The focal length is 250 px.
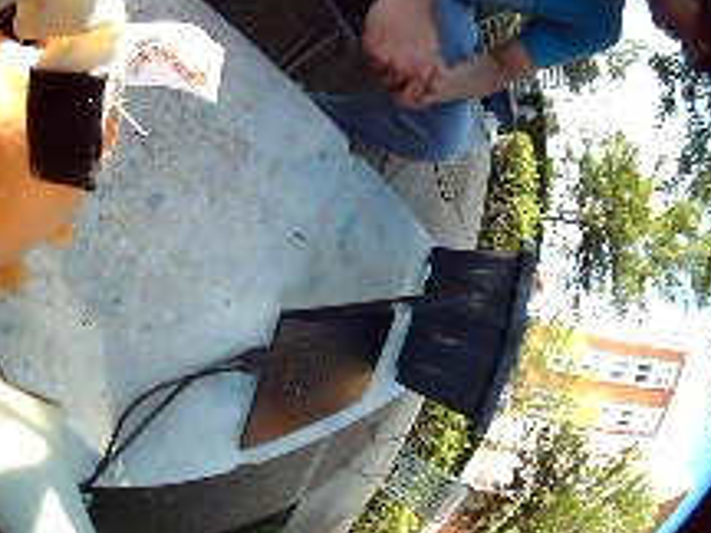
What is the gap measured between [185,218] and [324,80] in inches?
39.12

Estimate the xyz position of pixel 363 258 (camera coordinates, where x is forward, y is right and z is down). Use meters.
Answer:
(0.460, 0.015, -0.014)

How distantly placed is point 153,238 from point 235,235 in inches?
3.35

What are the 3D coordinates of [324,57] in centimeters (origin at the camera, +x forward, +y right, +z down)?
(74.4, -10.9, -80.4)

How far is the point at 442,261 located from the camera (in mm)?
707

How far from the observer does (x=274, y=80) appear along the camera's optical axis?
0.224 meters

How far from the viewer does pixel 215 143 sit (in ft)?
0.642

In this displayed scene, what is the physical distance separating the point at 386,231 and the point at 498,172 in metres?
4.699

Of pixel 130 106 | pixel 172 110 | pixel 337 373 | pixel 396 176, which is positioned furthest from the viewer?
pixel 396 176

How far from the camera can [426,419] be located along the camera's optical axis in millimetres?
3741

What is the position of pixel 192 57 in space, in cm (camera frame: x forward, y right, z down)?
(14.6, -15.0, -18.7)

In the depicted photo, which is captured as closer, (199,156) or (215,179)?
(199,156)

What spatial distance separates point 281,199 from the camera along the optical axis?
279mm

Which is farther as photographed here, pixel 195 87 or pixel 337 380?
pixel 337 380

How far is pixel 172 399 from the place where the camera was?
0.700ft

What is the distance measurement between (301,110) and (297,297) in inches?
9.90

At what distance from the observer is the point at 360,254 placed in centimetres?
44.9

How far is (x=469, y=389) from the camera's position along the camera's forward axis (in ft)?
1.940

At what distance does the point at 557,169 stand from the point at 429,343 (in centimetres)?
593.1

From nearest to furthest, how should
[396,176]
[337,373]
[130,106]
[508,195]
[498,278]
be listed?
[130,106], [337,373], [498,278], [396,176], [508,195]

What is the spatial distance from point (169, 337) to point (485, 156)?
433.5cm

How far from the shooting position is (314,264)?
1.165 ft

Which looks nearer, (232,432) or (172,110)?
(172,110)
